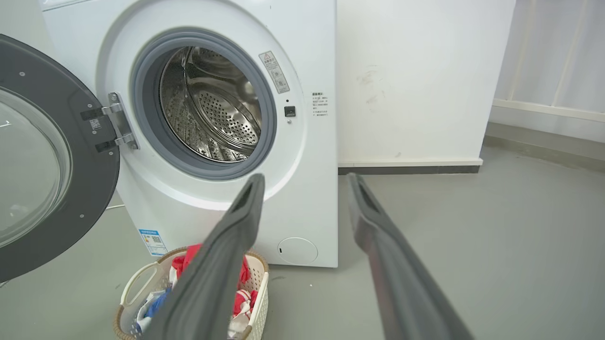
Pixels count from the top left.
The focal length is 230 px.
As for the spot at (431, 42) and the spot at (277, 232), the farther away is the spot at (431, 42).
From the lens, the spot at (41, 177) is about 0.43 m away.
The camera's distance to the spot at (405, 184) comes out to 1.06 m.
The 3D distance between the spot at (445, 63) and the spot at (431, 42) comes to 0.10 m.
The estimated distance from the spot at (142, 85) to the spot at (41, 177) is 0.27 m.
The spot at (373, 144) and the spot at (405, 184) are 0.23 m apart.
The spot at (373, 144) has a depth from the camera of 1.10 m.
